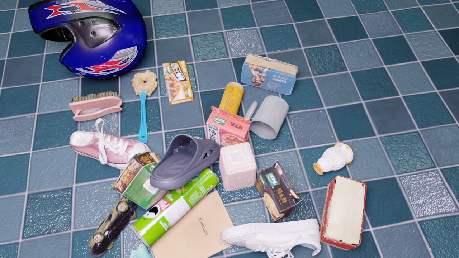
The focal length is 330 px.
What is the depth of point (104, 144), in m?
0.860
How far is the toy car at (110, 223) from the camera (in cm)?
80.6
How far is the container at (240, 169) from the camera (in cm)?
86.2
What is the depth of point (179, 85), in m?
1.037
